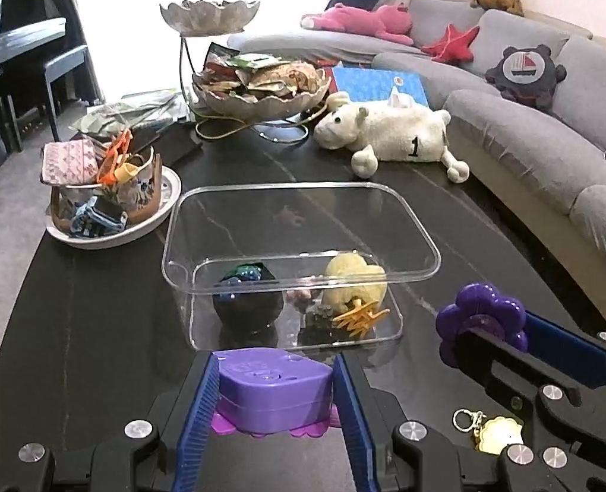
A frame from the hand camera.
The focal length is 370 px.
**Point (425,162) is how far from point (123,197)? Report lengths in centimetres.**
approx 55.1 cm

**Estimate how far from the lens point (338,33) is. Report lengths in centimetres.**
Maybe 208.1 cm.

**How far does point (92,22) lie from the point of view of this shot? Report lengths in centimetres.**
Depth: 192.7 cm.

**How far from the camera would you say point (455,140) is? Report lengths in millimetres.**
Its depth is about 1325 mm.

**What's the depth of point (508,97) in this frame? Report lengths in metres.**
Approximately 1.378 m.

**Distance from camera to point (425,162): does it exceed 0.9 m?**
No

